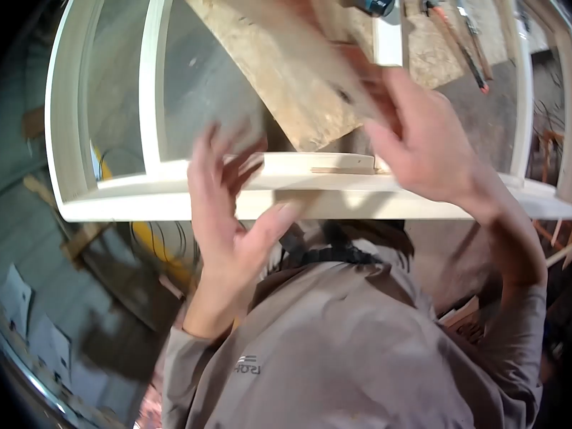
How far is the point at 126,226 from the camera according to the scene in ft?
4.631

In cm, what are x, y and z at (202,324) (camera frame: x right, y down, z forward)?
(-11.8, 14.8, 25.8)

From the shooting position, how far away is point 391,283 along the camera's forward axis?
313 millimetres

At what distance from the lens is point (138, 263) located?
1485mm

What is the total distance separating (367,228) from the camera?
1.474 feet

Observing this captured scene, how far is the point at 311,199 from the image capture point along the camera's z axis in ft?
0.979

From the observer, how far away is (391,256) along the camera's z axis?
0.395 metres

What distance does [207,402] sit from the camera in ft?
0.598

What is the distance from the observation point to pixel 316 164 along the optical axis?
1.253 feet

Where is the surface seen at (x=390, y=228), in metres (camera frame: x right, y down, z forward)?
(0.254, 0.034, 0.493)

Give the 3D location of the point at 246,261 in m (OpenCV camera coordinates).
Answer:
(-0.033, 0.038, 0.176)

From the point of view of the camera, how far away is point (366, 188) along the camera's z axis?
299mm
